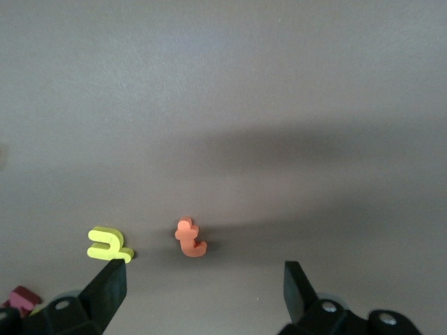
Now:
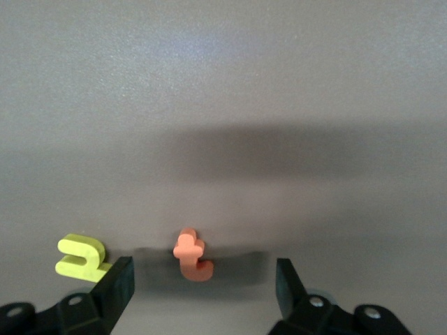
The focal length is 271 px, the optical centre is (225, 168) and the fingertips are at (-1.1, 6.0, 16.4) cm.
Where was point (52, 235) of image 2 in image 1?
[83, 228]
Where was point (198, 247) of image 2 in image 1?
[194, 230]
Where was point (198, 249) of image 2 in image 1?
[193, 232]
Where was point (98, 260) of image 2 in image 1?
[118, 245]
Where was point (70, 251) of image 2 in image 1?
[97, 239]
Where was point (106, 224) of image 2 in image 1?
[123, 217]
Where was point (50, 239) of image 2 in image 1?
[82, 231]
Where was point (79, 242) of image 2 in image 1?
[104, 232]
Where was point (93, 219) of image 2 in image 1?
[113, 214]
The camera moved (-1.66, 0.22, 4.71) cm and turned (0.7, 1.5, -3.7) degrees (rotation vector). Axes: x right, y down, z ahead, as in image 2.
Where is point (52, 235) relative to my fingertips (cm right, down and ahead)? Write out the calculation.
Same point in image 1: (83, 228)
Lens distortion: small
Corrected for the turn = (83, 228) rotated by (-0.7, -1.5, 3.7) degrees = (70, 223)
Disparity in x = 70 − 52 = 18 px
Pixels from centre = 70 − 225 = -155 px
Depth = (focal length × move right − pixels from centre × move ahead) / disparity = (271 × (-1.66) − (-155) × 4.71) / 18 = (-449.86 − (-730.05)) / 18 = 280.19 / 18 = 15.6 cm
Right of the camera = (x − centre x) × depth / focal length = (52 − 225) × 15.6 / 271 = -10.0 cm
Down from the camera = (y − centre y) × depth / focal length = (235 − 168) × 15.6 / 271 = 3.9 cm
From the fingertips = (right, down, depth) − fingertips = (-10.0, 3.9, 15.6) − (-1.1, 6.0, 16.4) = (-8.9, -2.1, -0.8) cm
Between the fingers? no
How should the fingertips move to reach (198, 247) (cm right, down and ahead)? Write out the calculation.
Same point in image 1: (194, 230)
Lens distortion: small
Corrected for the turn = (194, 230) rotated by (-0.7, -1.5, 3.7) degrees = (183, 231)
Disparity in y = 231 − 247 = -16 px
Pixels from centre = 231 − 168 = 63 px
Depth = (focal length × move down − pixels from centre × move ahead) / disparity = (271 × 0.22 − 63 × 4.71) / (-16) = (59.62 − 296.73) / (-16) = -237.11 / (-16) = 14.8 cm
Right of the camera = (x − centre x) × depth / focal length = (198 − 225) × 14.8 / 271 = -1.5 cm
Down from the camera = (y − centre y) × depth / focal length = (247 − 168) × 14.8 / 271 = 4.3 cm
From the fingertips = (right, down, depth) − fingertips = (-1.5, 4.3, 14.8) − (-1.1, 6.0, 16.4) = (-0.4, -1.7, -1.6) cm
Between the fingers? no
